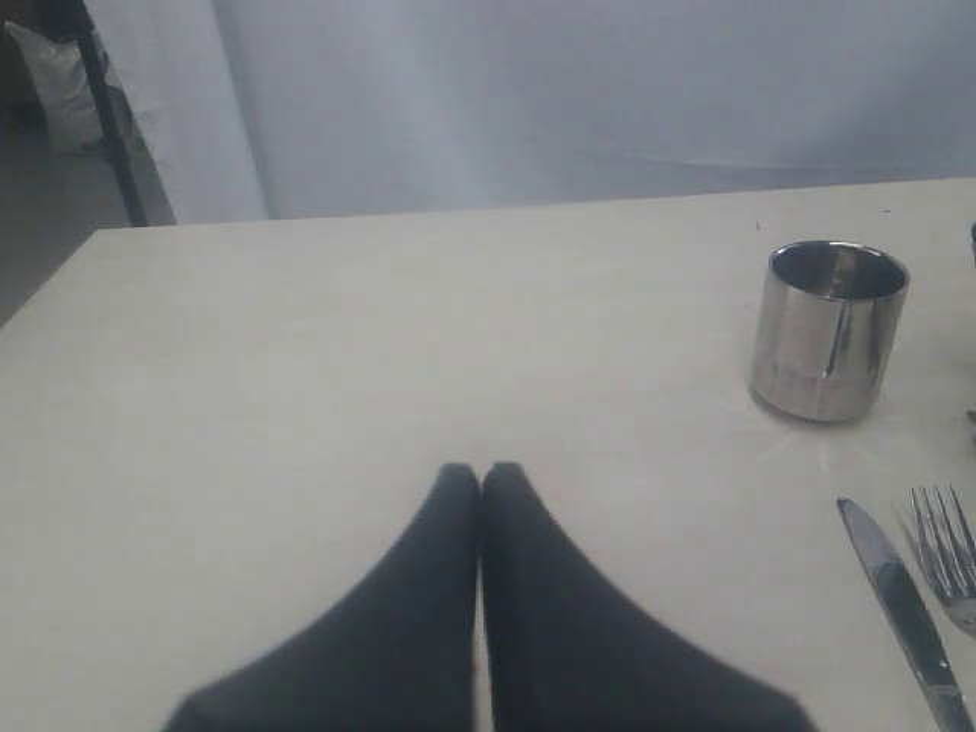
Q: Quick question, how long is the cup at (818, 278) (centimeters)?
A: 10.0 centimeters
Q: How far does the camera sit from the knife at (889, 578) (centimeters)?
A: 32.0 centimeters
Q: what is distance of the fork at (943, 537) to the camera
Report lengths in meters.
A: 0.336 meters
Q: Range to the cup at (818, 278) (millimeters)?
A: 427 millimeters
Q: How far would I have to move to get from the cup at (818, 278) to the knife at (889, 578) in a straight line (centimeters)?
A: 17.2 centimeters
